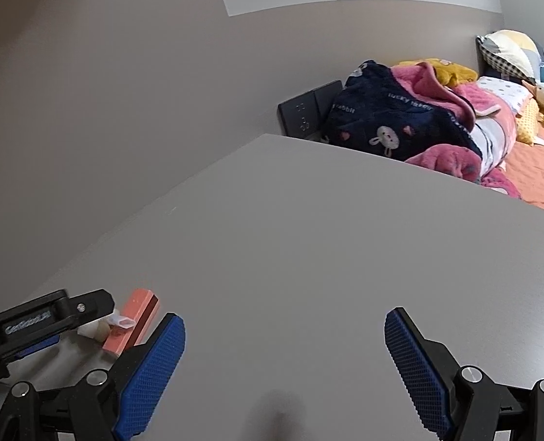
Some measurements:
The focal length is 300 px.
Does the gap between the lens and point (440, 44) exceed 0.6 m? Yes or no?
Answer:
yes
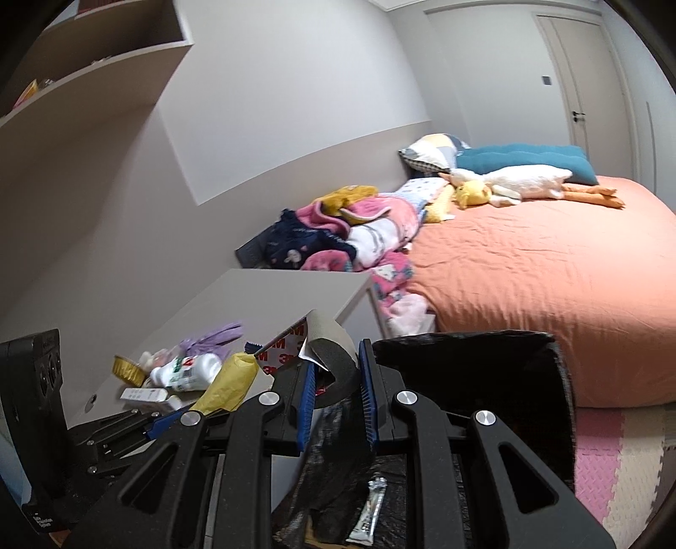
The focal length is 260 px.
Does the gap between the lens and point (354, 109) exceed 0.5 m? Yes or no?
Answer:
yes
